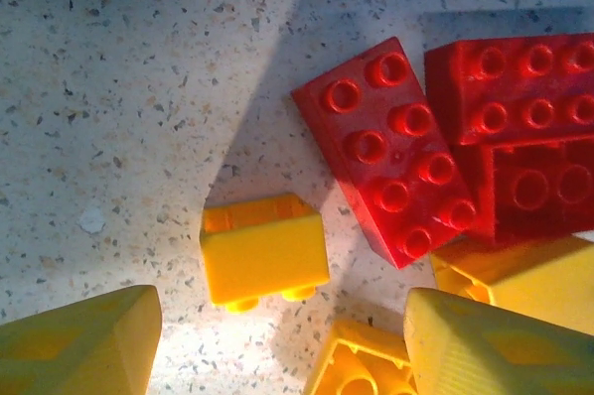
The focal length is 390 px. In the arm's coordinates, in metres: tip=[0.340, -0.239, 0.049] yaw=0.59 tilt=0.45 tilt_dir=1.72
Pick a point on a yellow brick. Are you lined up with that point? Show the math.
Yellow brick: pixel (261, 248)
Spot straight below the gripper: (276, 298)
Gap right in the image ≈ -0.004 m
Gap up in the image ≈ 0.014 m
Image right, in the arm's axes = (cos(yaw), sin(yaw)) = (cos(0.59), sin(0.59)) = (0.831, 0.556)
Image up, in the arm's axes = (-sin(yaw), cos(yaw)) = (-0.556, 0.831)
Move = gap right × image right + gap up × image up = -0.004 × (0.831, 0.556) + 0.014 × (-0.556, 0.831) = (-0.011, 0.009) m
New position = tip + move = (0.340, -0.239) + (-0.011, 0.009) = (0.329, -0.230) m
Length of the move = √((-0.011)² + 0.009²) = 0.014 m
Lined up (within 0.02 m)? 0.014 < 0.02, so yes
